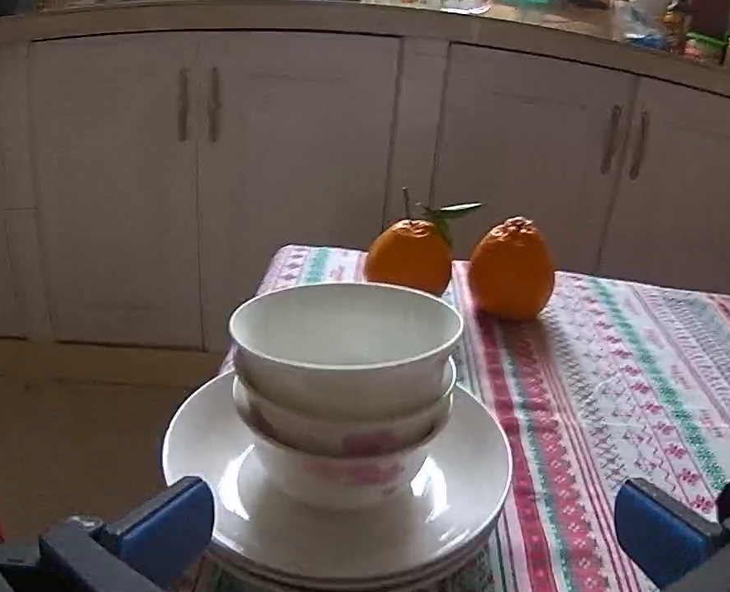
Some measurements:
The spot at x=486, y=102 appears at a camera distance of 112.8 centimeters.
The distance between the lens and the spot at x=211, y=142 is 115.4 centimeters.
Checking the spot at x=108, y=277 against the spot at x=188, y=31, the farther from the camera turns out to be the spot at x=108, y=277.
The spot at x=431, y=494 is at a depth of 30.8 centimeters.
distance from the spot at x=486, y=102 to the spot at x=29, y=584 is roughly 116.3 centimeters
